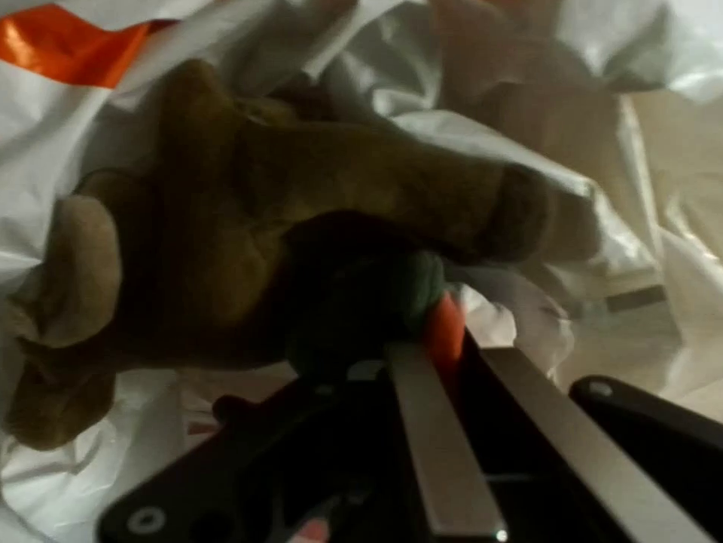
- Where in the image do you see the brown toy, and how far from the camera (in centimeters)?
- (223, 257), 17.0 centimeters
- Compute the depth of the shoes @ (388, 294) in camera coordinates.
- Not visible.
